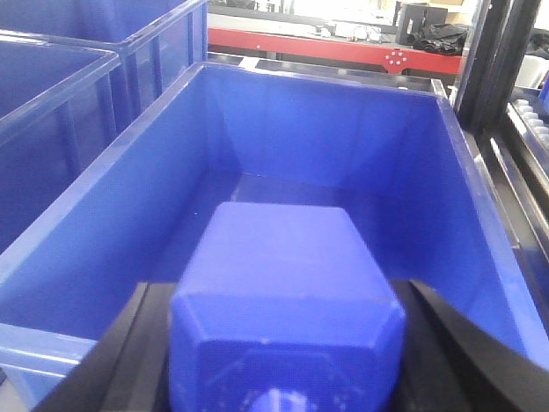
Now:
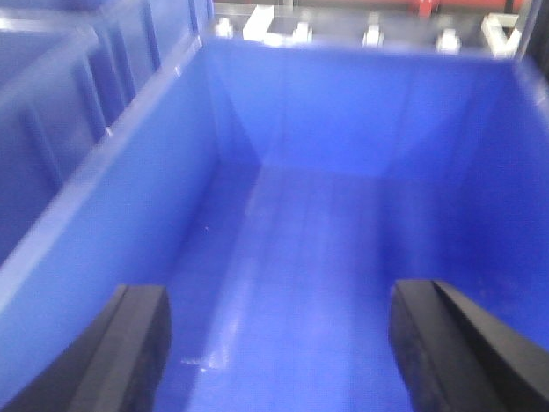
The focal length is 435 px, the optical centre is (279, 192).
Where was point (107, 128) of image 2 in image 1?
[117, 135]
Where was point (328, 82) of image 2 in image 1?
[299, 107]
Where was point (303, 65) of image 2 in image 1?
[280, 92]
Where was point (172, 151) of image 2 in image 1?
[175, 147]
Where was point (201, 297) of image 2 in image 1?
[189, 262]
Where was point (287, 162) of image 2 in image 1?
[264, 171]
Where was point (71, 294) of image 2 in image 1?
[103, 226]
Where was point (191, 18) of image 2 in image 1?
[189, 58]
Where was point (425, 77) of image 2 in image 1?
[373, 106]
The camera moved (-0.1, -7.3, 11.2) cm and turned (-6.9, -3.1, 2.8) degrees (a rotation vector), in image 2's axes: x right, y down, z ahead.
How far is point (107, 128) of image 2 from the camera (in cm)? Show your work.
In image 1: (117, 135)
Lens distortion: small
Corrected for the turn = (117, 135) rotated by (6.9, 3.1, -2.8) degrees = (136, 90)
Disparity in y = 90 − 128 = -38 px
Pixels from centre = 90 − 192 = -102 px
Depth = (focal length × move down − pixels from centre × move ahead) / disparity = (435 × (-7.3) − (-102) × 11.2) / (-38) = (-3175.5 − (-1142.4)) / (-38) = -2033.1 / (-38) = 53.5 cm
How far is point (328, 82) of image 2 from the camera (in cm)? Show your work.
In image 1: (299, 107)
Lens distortion: small
Corrected for the turn = (299, 107) rotated by (6.9, 3.1, -2.8) degrees = (318, 49)
Disparity in y = 49 − 82 = -33 px
Pixels from centre = 49 − 192 = -143 px
Depth = (focal length × move down − pixels from centre × move ahead) / disparity = (435 × (-7.3) − (-143) × 11.2) / (-33) = (-3175.5 − (-1601.6)) / (-33) = -1573.9 / (-33) = 47.7 cm
